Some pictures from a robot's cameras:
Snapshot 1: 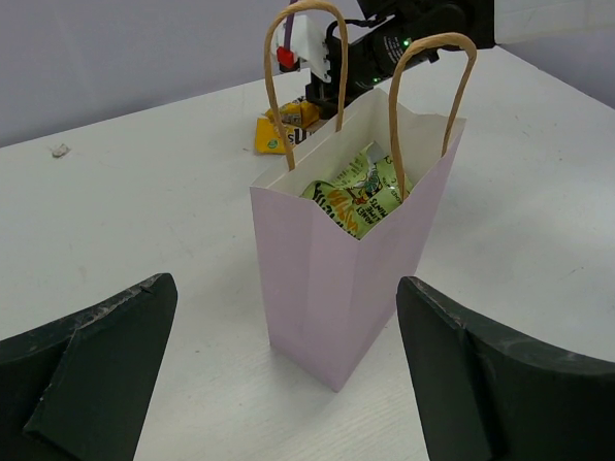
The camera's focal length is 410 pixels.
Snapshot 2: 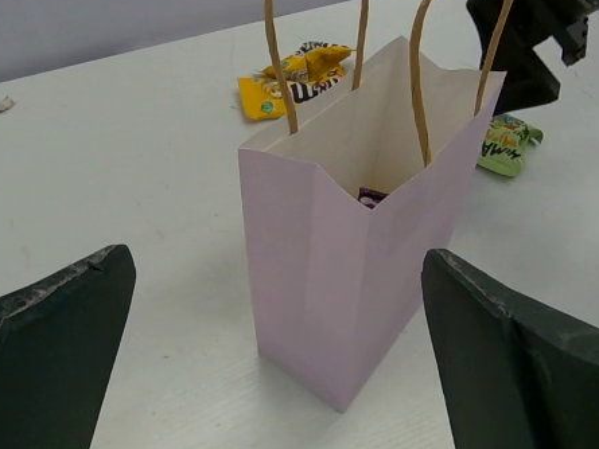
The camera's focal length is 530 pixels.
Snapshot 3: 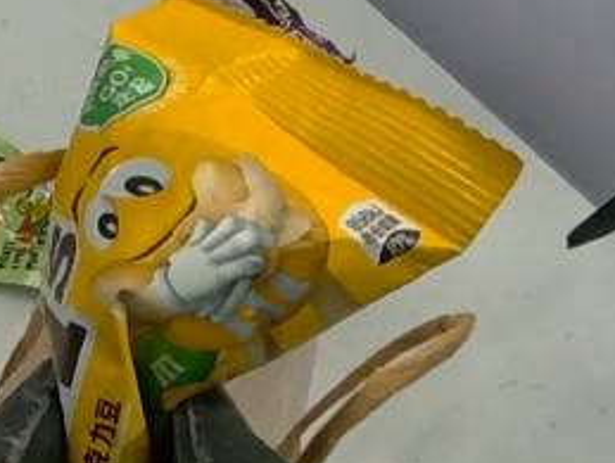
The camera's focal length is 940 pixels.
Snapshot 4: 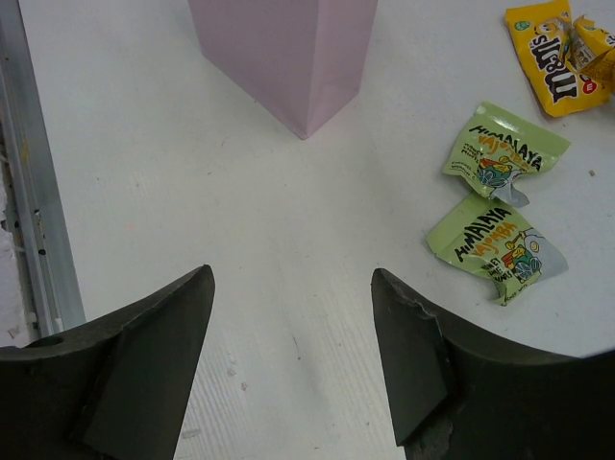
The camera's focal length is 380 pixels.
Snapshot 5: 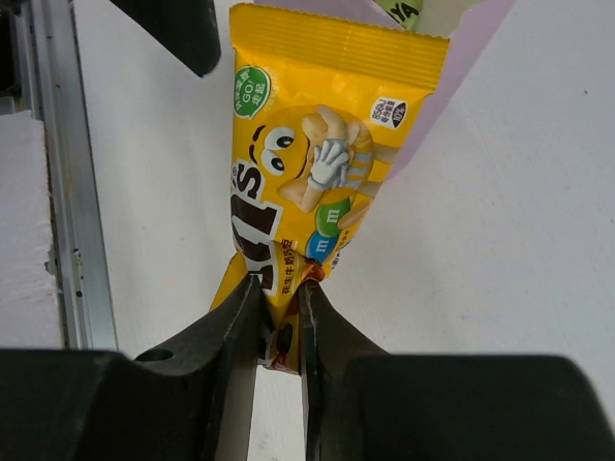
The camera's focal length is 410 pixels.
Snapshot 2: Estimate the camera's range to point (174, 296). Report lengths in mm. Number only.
446
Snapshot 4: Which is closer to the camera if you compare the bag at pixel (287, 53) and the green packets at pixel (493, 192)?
bag
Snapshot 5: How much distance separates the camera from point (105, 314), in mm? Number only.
348
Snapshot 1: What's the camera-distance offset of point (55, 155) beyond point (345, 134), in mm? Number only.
260
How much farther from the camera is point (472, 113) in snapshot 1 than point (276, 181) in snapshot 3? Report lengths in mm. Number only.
546
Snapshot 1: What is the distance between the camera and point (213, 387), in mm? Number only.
367
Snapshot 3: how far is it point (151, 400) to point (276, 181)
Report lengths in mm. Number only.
33
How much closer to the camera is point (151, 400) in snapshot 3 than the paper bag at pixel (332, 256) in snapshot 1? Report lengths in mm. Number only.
121
